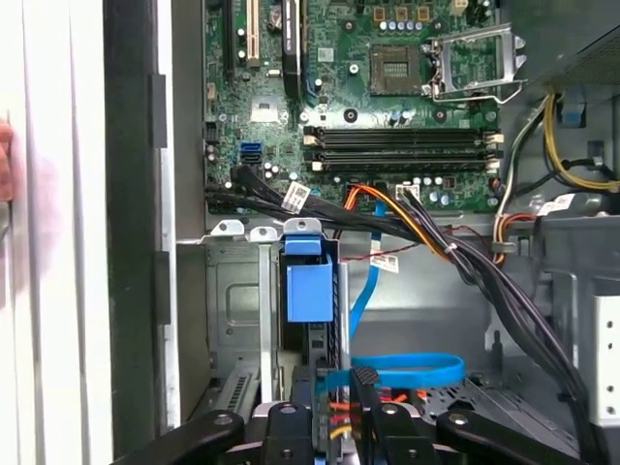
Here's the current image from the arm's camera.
What's the z-distance of the point at (41, 378) from the camera? Answer: 33.4 centimeters
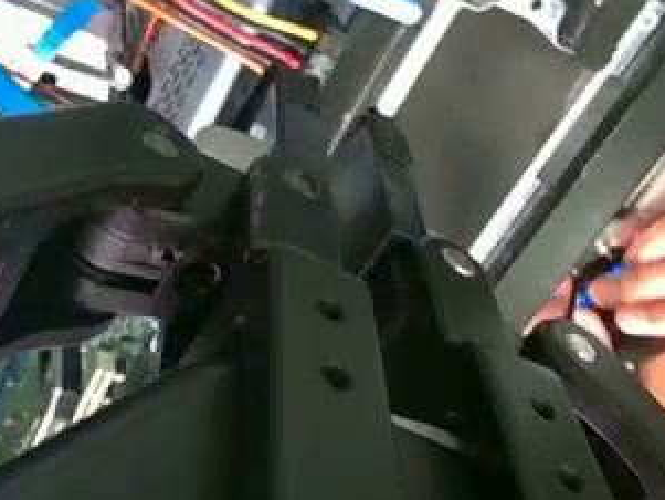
What's the z-distance of the point at (507, 242) from the camera? Answer: 23.5 centimeters
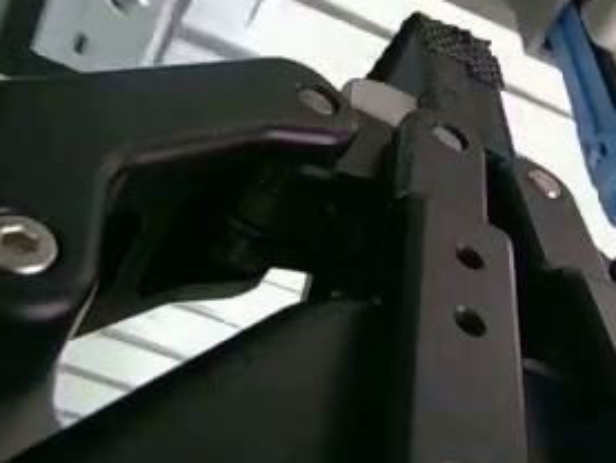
What's the z-distance of the point at (532, 412) from the camera? Answer: 8.7 centimeters
